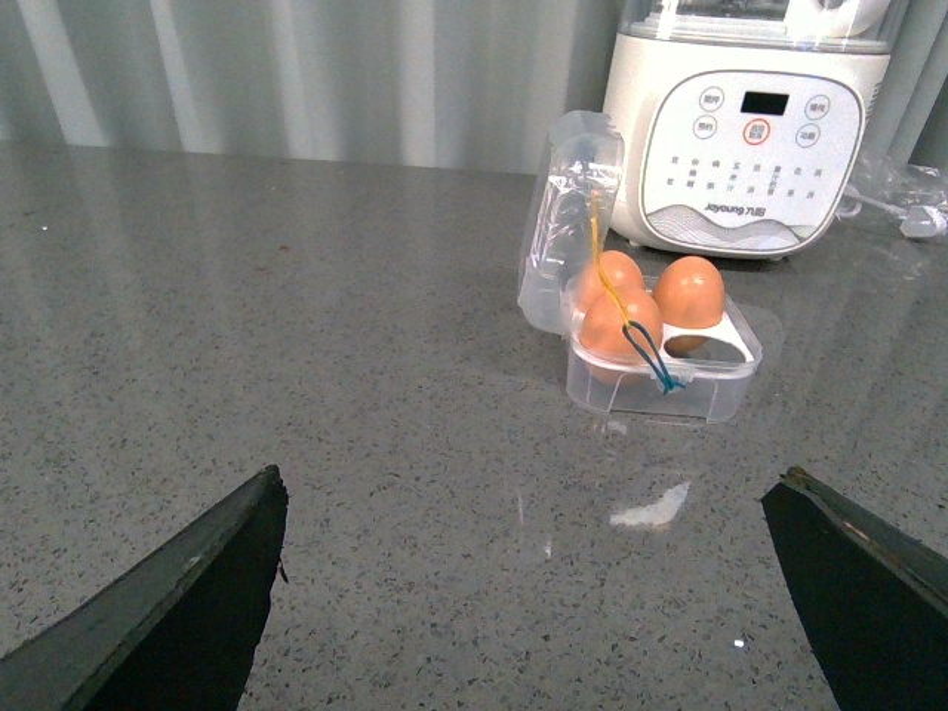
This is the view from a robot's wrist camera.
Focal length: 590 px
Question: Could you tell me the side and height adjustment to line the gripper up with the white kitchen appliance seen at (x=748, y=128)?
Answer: Right: 19.9 cm and up: 0.2 cm

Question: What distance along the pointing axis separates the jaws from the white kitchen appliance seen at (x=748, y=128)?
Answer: Approximately 39.4 cm

